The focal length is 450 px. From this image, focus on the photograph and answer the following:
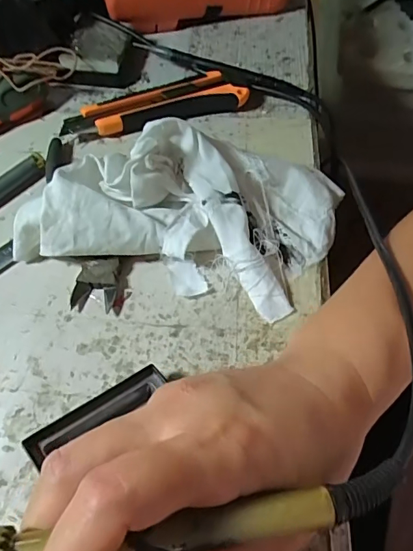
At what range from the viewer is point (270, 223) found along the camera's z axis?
0.305m

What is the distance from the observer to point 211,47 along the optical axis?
435mm

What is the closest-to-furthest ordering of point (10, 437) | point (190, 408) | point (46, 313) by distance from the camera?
1. point (190, 408)
2. point (10, 437)
3. point (46, 313)

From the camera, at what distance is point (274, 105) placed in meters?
0.385

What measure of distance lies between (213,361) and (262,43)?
0.323m

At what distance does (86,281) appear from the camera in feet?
0.941

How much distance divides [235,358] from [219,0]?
35.4 centimetres

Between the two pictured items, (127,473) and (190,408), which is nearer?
(127,473)

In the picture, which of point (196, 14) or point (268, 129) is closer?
point (268, 129)

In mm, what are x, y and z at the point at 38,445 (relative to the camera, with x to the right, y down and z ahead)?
(-78, 79, 211)

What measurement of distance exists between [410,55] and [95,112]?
0.462 meters

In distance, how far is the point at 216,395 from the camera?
0.160m

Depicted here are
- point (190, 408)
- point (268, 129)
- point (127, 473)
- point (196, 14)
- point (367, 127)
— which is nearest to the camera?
point (127, 473)

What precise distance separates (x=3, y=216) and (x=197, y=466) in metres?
0.258

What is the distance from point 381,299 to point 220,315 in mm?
98

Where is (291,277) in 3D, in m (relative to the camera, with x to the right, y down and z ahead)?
(0.054, 0.001, 0.293)

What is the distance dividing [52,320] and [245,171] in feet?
0.537

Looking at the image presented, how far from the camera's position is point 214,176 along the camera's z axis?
11.73 inches

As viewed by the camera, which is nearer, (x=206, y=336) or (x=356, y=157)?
(x=206, y=336)

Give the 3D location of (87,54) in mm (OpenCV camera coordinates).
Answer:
(-103, -190, 392)

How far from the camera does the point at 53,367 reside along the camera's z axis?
0.264m

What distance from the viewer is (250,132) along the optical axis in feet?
1.201

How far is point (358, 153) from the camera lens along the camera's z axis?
2.528 feet
